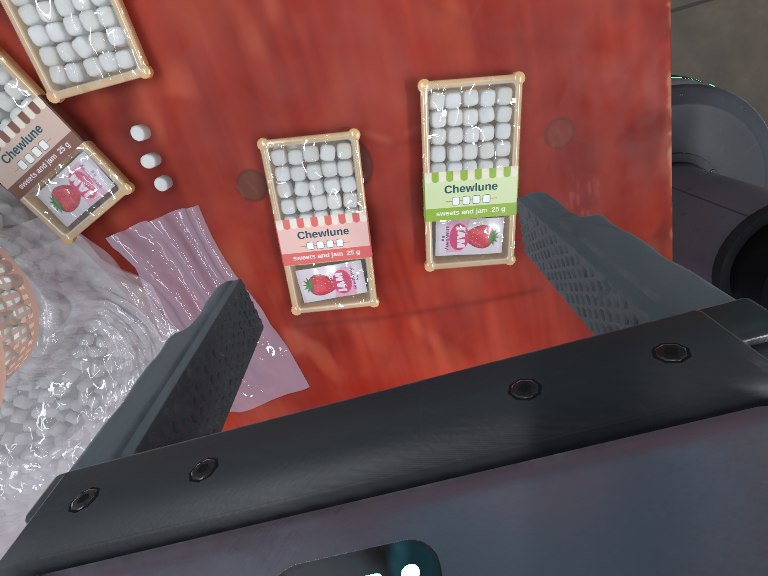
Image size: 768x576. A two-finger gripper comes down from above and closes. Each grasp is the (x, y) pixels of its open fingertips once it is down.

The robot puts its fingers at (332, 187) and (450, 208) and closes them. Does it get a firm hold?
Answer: No

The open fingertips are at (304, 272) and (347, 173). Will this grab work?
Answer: No

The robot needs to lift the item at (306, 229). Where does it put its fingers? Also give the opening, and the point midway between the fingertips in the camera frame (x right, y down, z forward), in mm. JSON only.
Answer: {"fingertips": [[266, 231], [382, 219]], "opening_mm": 90, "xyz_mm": [-46, -48, 357]}

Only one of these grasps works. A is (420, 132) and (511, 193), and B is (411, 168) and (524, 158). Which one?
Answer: B

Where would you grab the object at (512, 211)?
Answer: [[406, 181], [527, 171]]

